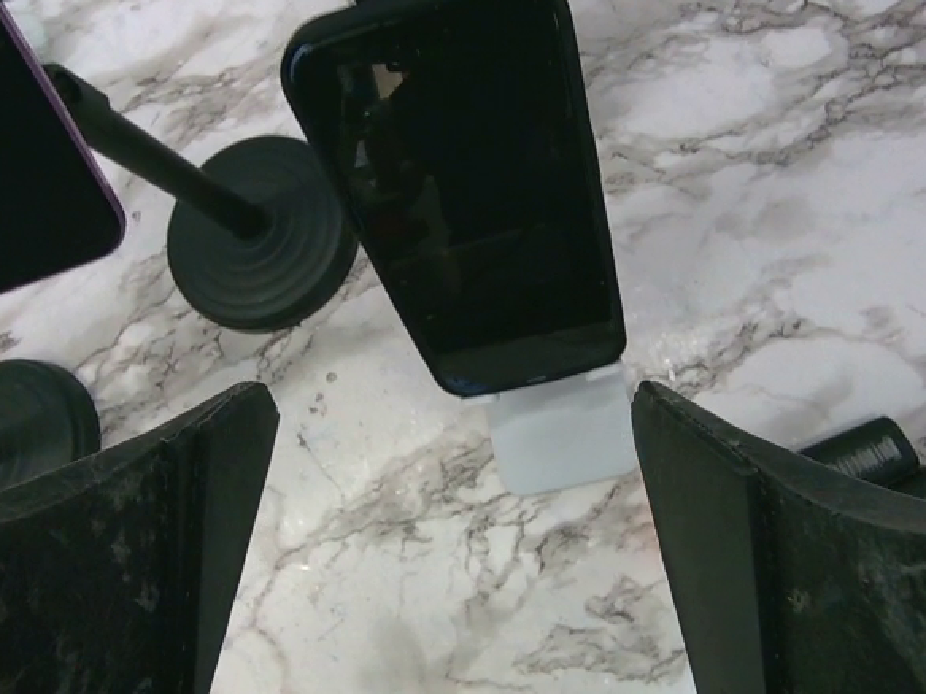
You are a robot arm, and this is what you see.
Which side edge of the image is the black clamp stand seen at (262, 240) close to, right or left? Answer: Left.
Moving the black clamp stand seen at (262, 240) away from the photo's centre by pulling: which side is the puller on, right or left? Answer: Left.
